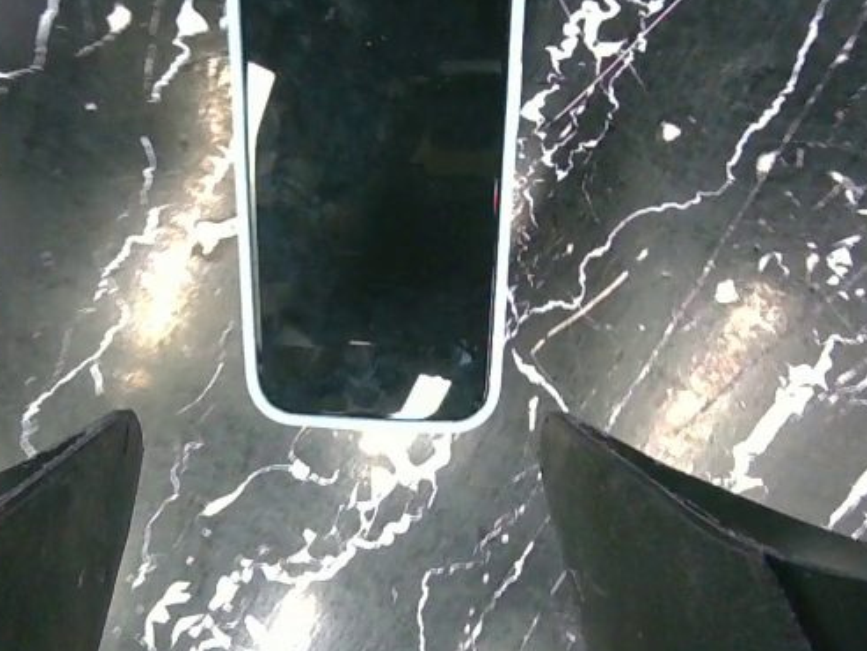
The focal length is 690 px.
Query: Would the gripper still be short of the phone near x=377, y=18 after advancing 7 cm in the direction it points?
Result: Yep
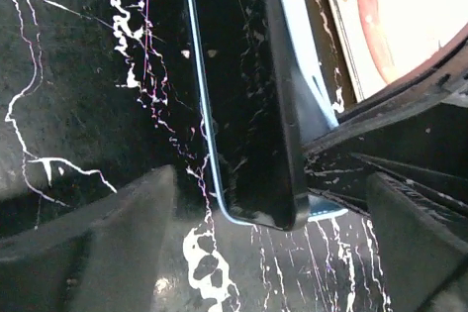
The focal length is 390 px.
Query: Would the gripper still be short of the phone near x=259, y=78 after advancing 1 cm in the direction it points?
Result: Yep
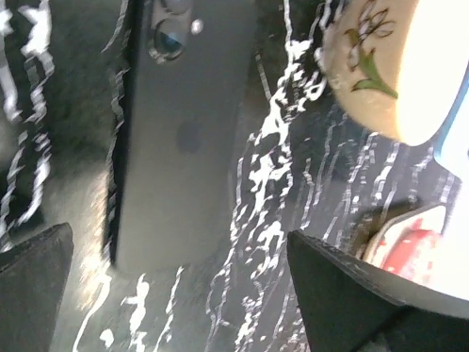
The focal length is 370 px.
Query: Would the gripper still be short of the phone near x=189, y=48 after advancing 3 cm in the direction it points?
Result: Yep
